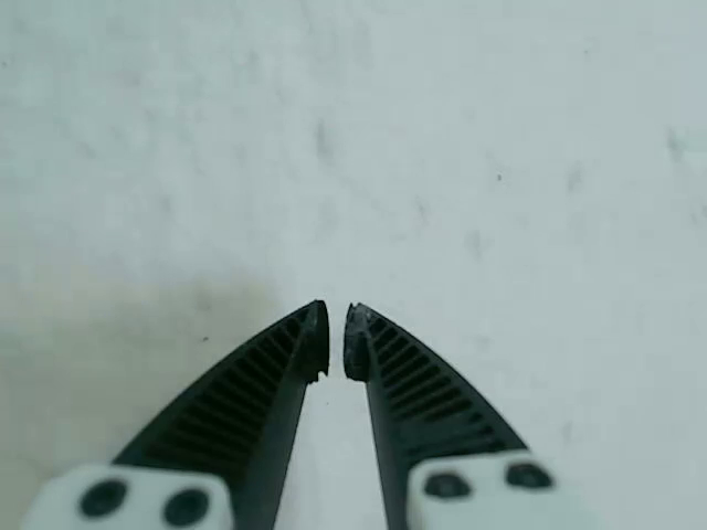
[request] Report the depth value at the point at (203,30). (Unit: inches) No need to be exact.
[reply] About 6 inches from the camera.
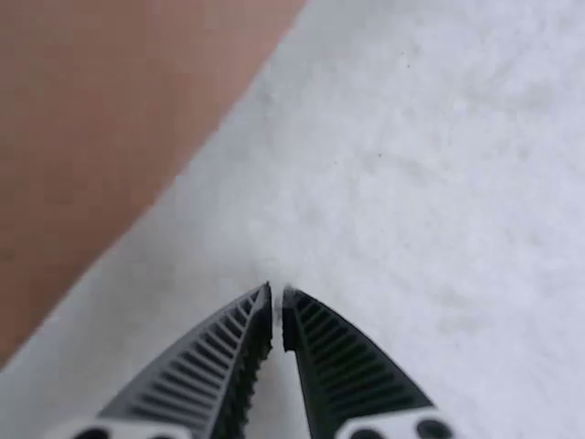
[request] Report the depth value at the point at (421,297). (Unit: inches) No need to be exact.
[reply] About 6 inches from the camera.
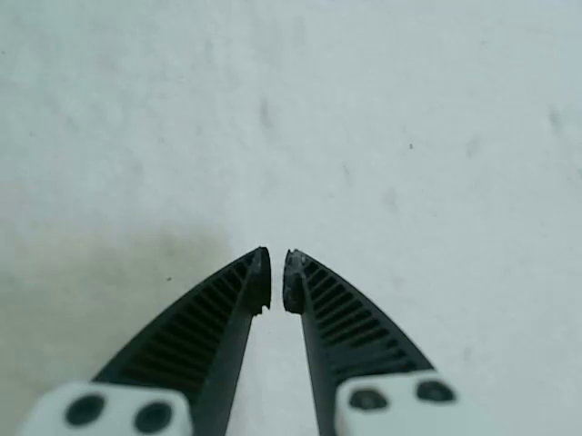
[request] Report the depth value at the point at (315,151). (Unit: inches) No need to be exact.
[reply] About 7 inches from the camera.
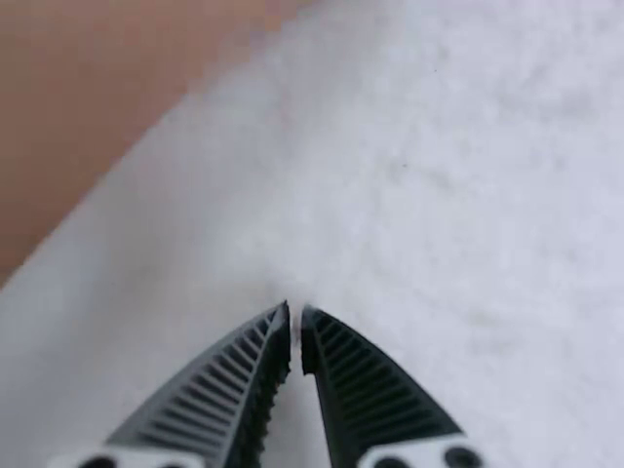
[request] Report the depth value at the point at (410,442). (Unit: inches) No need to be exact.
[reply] About 3 inches from the camera.
